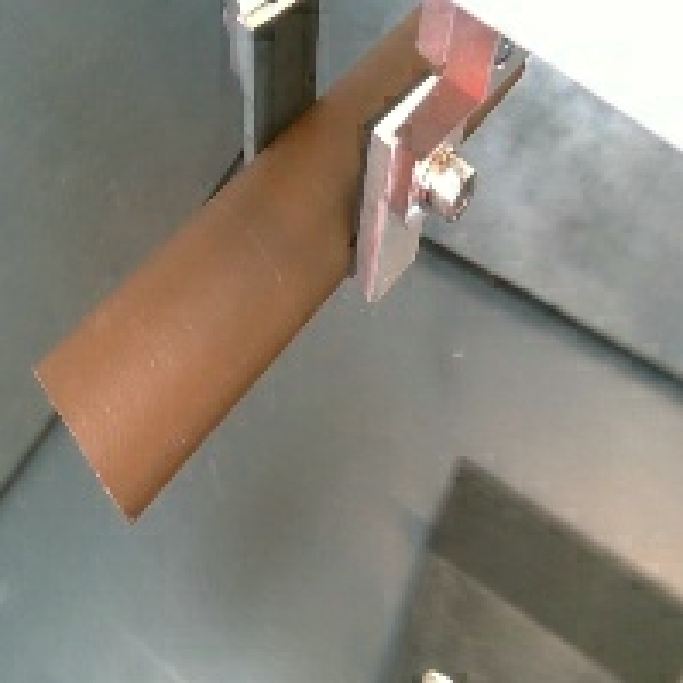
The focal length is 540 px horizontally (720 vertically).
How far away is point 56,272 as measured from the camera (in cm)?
29.4

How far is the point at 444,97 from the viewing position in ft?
0.377

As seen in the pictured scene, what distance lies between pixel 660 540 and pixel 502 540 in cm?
10.0

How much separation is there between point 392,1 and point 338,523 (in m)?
0.260

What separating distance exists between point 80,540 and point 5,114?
17.7cm

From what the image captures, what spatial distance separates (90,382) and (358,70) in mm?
102

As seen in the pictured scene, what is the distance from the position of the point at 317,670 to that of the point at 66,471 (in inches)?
6.18

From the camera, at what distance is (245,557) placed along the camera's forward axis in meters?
0.279

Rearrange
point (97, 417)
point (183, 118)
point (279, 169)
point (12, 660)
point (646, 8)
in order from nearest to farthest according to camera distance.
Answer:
point (646, 8) → point (97, 417) → point (279, 169) → point (12, 660) → point (183, 118)

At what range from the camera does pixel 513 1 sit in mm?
71

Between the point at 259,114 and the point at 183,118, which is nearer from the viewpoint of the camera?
the point at 259,114

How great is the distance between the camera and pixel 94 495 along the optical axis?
0.928ft

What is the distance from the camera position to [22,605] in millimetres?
256

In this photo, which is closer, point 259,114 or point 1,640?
point 259,114

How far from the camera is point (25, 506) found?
0.276 metres

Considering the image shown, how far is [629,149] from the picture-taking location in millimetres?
338

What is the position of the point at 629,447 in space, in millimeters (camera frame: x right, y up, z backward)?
(168, -46, -330)

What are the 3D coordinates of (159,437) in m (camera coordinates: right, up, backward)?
(-0.039, -0.016, -0.113)

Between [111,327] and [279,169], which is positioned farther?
[279,169]

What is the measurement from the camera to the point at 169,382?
0.375 ft

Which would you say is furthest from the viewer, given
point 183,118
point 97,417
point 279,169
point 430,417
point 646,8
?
point 183,118

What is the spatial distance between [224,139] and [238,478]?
0.191 m

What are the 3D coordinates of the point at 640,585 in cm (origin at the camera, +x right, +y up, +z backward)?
(13.5, -8.3, -25.9)
